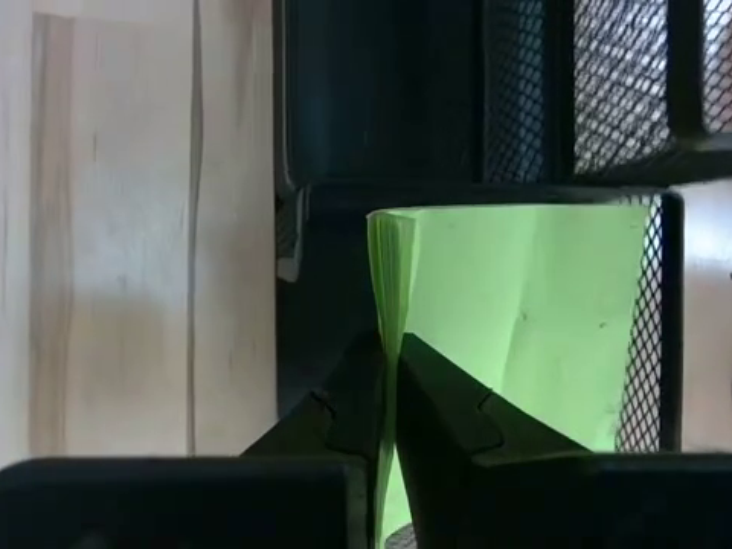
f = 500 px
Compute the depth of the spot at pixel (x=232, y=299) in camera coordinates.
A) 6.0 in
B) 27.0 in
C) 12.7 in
A) 6.0 in
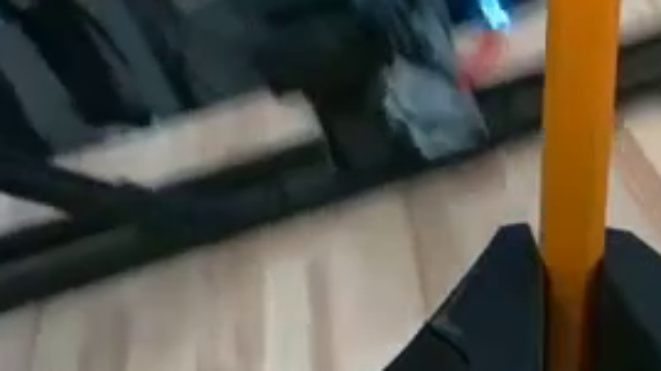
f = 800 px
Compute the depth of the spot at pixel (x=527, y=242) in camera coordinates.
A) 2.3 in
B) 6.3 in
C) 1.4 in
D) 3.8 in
D) 3.8 in
